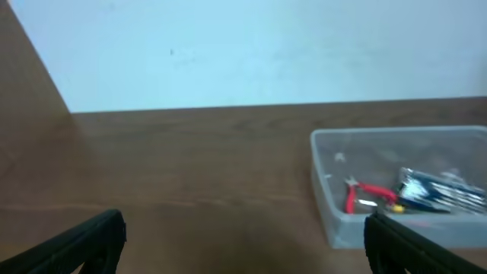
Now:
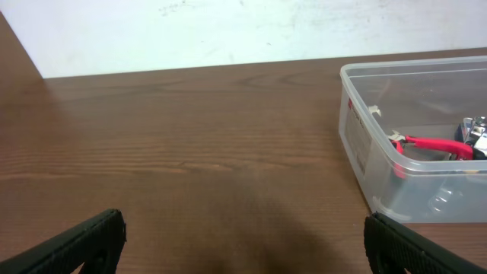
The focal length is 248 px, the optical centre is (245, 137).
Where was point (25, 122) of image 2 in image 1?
[62, 155]
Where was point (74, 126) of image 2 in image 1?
[104, 161]
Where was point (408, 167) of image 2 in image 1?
[341, 217]
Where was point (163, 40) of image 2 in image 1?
[174, 86]
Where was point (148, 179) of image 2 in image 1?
[167, 210]
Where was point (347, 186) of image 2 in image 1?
[313, 220]
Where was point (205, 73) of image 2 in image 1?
[209, 113]
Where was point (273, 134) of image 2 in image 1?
[262, 174]
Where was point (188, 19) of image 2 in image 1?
[196, 71]
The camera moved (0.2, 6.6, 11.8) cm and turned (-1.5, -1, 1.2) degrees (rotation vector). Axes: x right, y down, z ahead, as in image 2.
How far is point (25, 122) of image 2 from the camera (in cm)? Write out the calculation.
Same point in image 1: (62, 155)
Lens distortion: small
Without the rotation = (62, 155) rotated by (1.5, 1, -1.2) degrees = (69, 152)
Disparity in x = 69 − 25 = 44 px
Pixels from centre = 69 − 245 = -176 px
Depth = (focal length × move right − pixels from centre × move ahead) / disparity = (248 × 0.2 − (-176) × 11.8) / 44 = (49.6 − (-2076.8)) / 44 = 2126.4 / 44 = 48.3 cm
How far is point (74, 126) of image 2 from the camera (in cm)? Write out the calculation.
Same point in image 1: (104, 161)
Lens distortion: small
Without the rotation = (104, 161) rotated by (1.5, 1, -1.2) degrees = (110, 157)
Disparity in x = 110 − 74 = 36 px
Pixels from centre = 110 − 245 = -135 px
Depth = (focal length × move right − pixels from centre × move ahead) / disparity = (248 × 0.2 − (-135) × 11.8) / 36 = (49.6 − (-1593)) / 36 = 1642.6 / 36 = 45.6 cm
